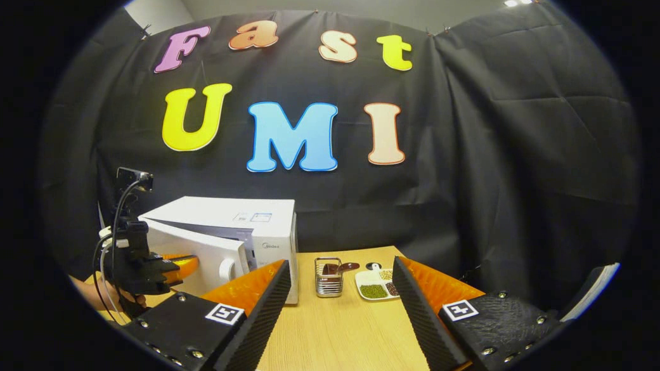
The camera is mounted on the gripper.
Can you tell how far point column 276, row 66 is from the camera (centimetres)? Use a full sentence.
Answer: Point column 276, row 66 has a depth from the camera of 70.0 centimetres.
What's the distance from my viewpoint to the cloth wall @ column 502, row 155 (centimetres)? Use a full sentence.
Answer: The depth of the cloth wall @ column 502, row 155 is 60.7 centimetres.
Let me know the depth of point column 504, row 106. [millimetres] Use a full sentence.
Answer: Seen from the camera, point column 504, row 106 lies at a depth of 547 millimetres.
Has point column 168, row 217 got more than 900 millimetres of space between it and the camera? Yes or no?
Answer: No.
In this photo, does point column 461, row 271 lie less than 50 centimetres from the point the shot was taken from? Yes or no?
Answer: No.
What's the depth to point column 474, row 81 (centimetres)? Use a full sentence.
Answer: Point column 474, row 81 appears at a camera distance of 65.6 centimetres.
